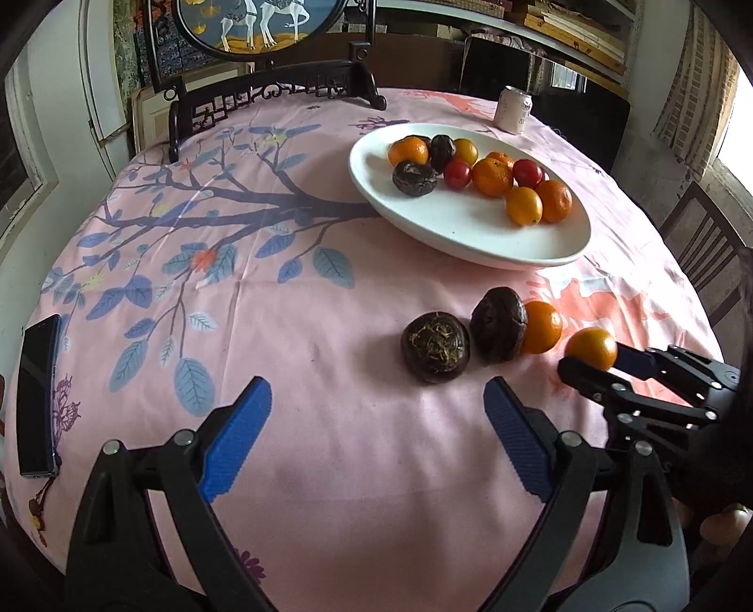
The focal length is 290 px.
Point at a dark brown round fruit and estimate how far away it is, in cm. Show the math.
Position in the image: (435, 342)
Opposite edges: (432, 312), (438, 382)
Span in pixels = √((438 − 432)² + (382 − 312)²) = 70 px
Physical span ≈ 4.0 cm
Depth = focal length × physical span / span in pixels = 290 × 4.0 / 70 = 16.6 cm
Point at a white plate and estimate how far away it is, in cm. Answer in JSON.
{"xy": [464, 224], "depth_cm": 24.4}
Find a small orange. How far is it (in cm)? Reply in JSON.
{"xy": [492, 179], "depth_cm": 25.6}
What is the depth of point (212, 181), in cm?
28.7
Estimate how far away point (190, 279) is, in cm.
19.6
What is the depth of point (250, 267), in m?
0.207
